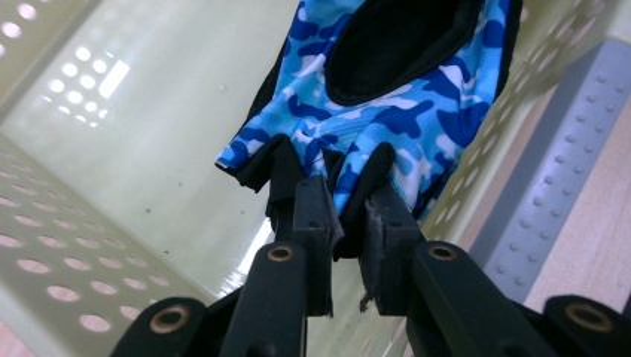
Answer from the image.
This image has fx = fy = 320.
(1) Please tell me the depth of the point at x=366, y=333 as seen from the camera. A rough figure will do.
Solution: about 143 mm
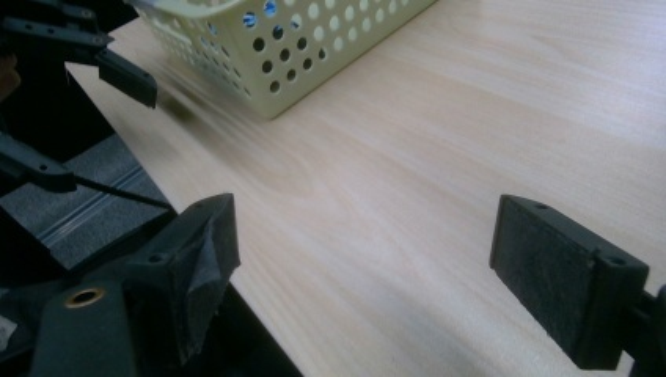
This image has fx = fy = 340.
(2) Please tell me the depth of the point at x=168, y=49 as seen from the camera. A rough figure will do.
Solution: about 336 mm
